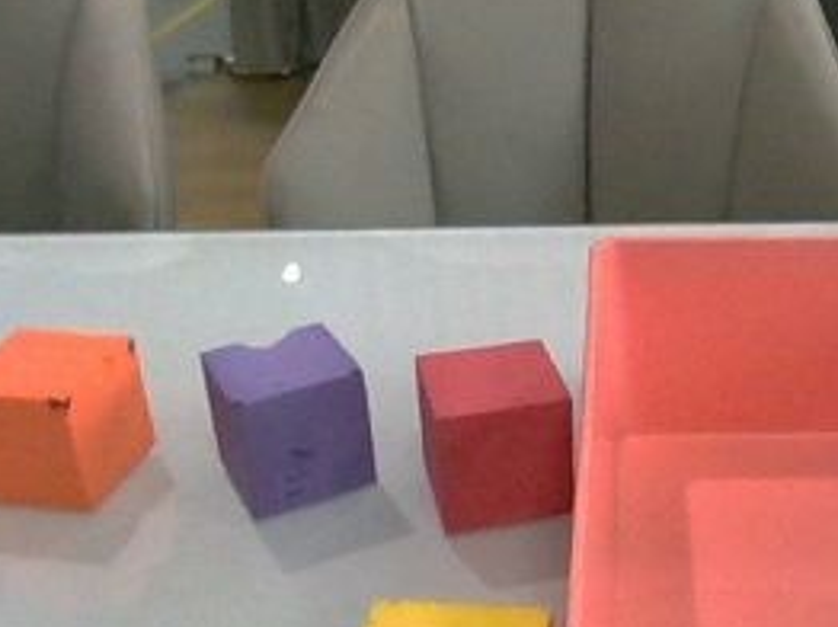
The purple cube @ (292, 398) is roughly 2.7 in across.
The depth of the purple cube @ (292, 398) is 22.1 in.
